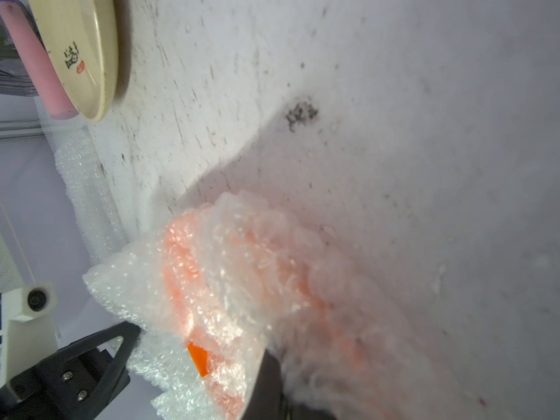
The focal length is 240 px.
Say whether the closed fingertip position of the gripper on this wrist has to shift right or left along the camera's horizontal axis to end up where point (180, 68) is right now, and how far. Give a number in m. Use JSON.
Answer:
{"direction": "left", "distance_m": 0.050}

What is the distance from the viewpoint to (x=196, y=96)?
0.367ft

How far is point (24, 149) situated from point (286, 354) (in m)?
0.823

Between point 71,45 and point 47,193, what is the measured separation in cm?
57.9

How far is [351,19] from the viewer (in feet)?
0.189

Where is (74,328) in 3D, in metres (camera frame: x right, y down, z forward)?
(-0.475, 0.255, 0.560)

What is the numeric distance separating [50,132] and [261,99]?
66.8 cm

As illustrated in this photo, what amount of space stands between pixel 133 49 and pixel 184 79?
2.20 inches

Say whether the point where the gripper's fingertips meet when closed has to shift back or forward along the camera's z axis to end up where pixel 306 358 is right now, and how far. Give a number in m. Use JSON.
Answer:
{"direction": "back", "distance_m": 0.024}

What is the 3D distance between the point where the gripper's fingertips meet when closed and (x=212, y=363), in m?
0.062

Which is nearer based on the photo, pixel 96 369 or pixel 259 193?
pixel 259 193

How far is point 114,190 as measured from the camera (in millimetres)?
281

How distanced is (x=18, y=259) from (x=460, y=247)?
0.778 meters

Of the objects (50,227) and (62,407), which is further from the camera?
(50,227)

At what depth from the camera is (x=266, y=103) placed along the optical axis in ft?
0.276

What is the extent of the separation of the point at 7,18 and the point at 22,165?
0.483 metres

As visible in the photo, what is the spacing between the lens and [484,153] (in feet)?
0.159

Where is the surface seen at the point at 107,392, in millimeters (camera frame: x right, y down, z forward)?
(-158, 157, 222)

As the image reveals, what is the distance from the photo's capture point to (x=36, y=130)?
59.4 cm

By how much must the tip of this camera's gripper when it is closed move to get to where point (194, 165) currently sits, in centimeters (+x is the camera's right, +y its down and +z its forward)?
(-5.1, -7.3, 3.7)

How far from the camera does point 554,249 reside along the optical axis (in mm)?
46

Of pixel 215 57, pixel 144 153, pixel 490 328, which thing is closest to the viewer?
pixel 490 328

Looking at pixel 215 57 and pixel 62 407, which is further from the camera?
pixel 62 407

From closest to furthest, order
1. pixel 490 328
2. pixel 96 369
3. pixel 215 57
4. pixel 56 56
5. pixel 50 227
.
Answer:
pixel 490 328 → pixel 215 57 → pixel 56 56 → pixel 96 369 → pixel 50 227

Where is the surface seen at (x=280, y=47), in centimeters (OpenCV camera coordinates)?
(0.0, -4.8, 7.3)

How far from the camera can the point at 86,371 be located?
226 mm

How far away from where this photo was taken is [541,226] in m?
0.046
